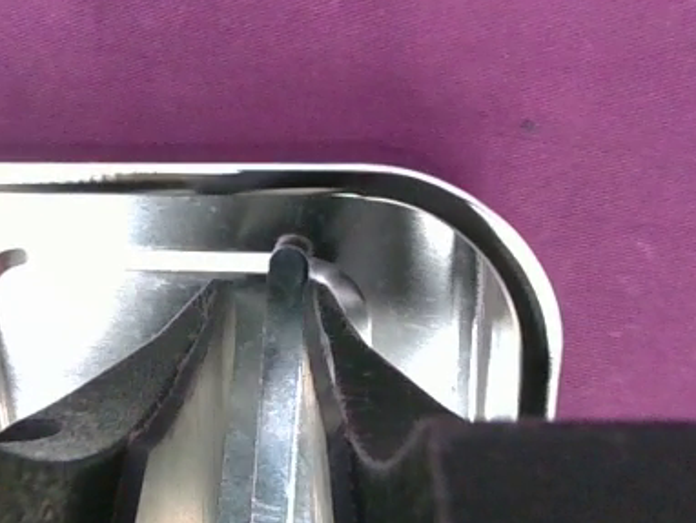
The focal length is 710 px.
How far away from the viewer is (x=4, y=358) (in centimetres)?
17.1

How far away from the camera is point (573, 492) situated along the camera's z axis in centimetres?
3.3

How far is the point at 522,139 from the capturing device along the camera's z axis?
0.458 ft

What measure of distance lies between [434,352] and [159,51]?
0.087m

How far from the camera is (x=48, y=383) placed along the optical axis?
0.568 feet

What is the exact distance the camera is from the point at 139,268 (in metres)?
0.158

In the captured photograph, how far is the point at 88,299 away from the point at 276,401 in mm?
50

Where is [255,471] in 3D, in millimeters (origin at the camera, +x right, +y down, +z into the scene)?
(-22, 49, 170)

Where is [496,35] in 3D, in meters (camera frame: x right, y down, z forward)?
(0.028, -0.042, 0.132)

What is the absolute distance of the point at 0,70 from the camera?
0.468 feet

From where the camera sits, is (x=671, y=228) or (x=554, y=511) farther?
(x=671, y=228)

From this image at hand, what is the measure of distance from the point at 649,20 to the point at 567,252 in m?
0.047

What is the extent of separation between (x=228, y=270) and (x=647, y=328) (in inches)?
3.53

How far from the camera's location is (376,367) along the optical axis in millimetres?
101

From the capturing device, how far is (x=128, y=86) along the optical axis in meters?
0.142

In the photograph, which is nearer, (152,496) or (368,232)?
(152,496)

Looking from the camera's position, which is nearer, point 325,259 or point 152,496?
point 152,496

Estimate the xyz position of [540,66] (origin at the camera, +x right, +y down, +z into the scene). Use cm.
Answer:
(3.6, -3.7, 13.4)

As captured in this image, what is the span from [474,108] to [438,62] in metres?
0.011

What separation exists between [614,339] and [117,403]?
110 millimetres

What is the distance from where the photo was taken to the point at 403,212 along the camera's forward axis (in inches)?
5.79

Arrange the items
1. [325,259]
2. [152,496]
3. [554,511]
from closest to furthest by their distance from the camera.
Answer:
[554,511]
[152,496]
[325,259]

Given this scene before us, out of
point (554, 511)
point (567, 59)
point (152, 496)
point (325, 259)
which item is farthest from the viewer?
point (325, 259)
